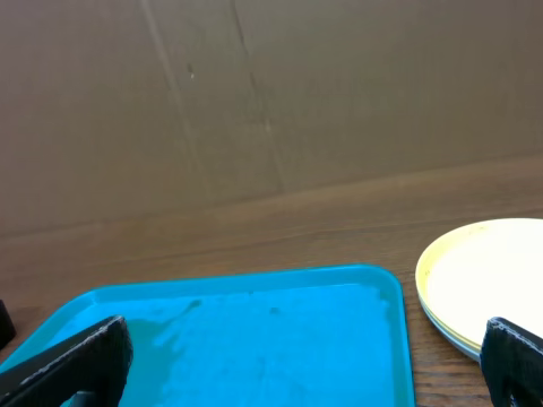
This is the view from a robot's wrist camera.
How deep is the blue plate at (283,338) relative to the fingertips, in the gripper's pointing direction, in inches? 7.3
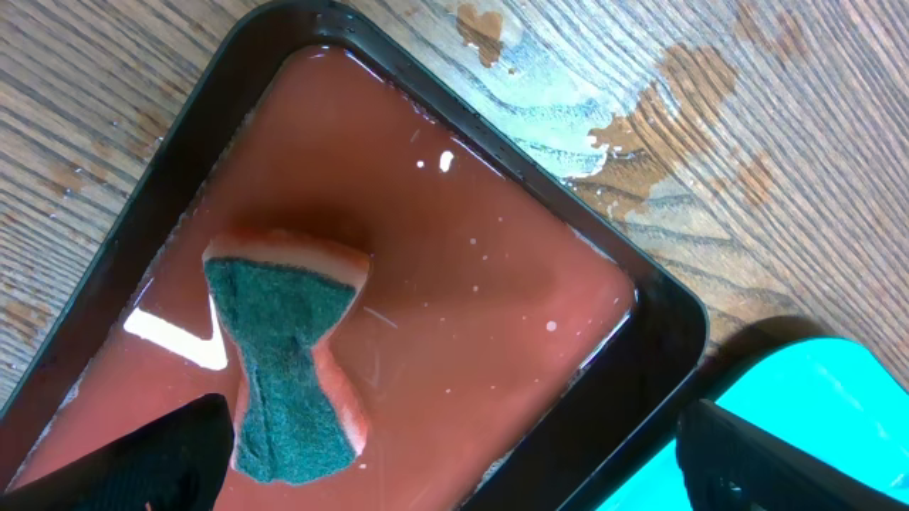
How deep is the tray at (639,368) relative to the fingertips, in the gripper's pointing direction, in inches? 3.2
